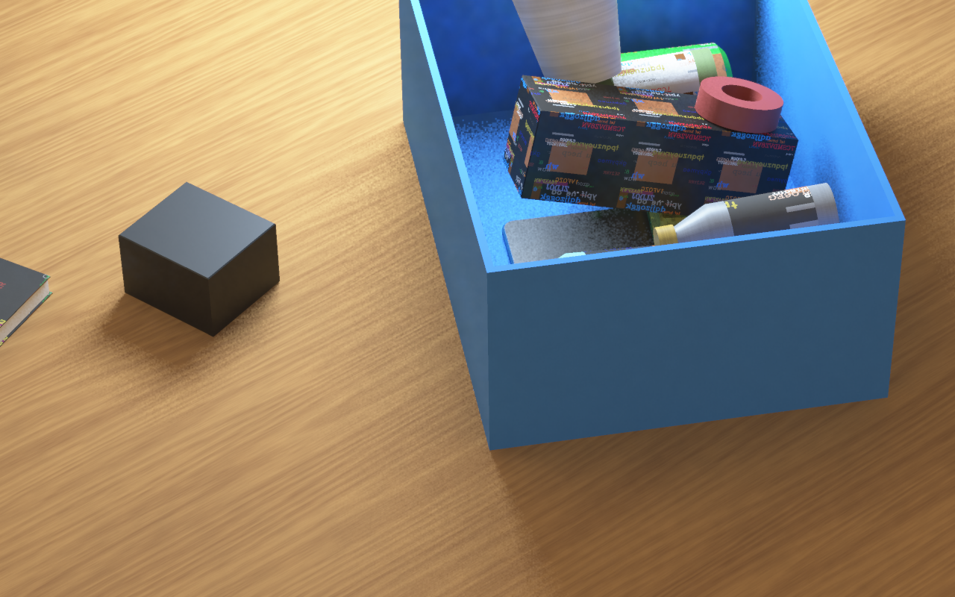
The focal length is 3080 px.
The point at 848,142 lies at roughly 2.28 m from the camera.
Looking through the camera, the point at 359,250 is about 2.42 m away.
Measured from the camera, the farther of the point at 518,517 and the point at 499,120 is the point at 499,120.
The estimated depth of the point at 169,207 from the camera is 2.37 m.
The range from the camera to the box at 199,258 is 2.32 m.
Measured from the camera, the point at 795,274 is 2.19 m away.
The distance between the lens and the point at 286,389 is 2.30 m.
